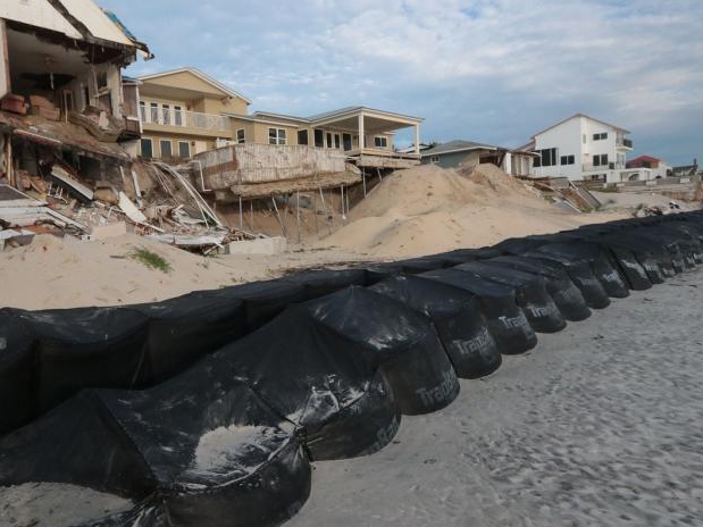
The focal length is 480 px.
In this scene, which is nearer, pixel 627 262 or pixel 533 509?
pixel 533 509

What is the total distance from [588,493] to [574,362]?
2462 mm

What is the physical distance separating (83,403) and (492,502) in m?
2.34

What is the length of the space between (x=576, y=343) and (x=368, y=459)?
3.52m

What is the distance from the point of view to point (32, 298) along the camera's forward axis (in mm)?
7813

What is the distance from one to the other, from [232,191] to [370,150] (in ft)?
33.0

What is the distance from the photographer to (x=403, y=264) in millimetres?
6989

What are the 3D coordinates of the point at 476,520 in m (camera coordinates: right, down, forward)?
(0.64, 1.34, 2.63)

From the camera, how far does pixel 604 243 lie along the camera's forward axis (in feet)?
28.0

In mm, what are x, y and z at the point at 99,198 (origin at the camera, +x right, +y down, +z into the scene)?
(-8638, -2241, 15499)

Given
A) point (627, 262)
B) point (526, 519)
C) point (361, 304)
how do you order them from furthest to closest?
point (627, 262)
point (361, 304)
point (526, 519)

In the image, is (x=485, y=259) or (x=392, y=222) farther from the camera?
(x=392, y=222)

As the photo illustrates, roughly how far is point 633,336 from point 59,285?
8.90 m

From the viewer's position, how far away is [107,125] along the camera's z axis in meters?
17.1

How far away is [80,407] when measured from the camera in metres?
2.56

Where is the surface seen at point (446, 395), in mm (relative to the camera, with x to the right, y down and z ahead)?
(765, 1077, 4058)

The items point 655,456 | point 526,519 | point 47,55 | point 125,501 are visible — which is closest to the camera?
point 125,501

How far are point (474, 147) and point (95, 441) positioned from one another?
125 feet

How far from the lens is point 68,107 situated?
1848cm

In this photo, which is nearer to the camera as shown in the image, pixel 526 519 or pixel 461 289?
pixel 526 519

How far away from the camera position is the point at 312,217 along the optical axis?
79.6ft

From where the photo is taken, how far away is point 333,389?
3.23 m

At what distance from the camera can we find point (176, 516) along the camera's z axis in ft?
7.26
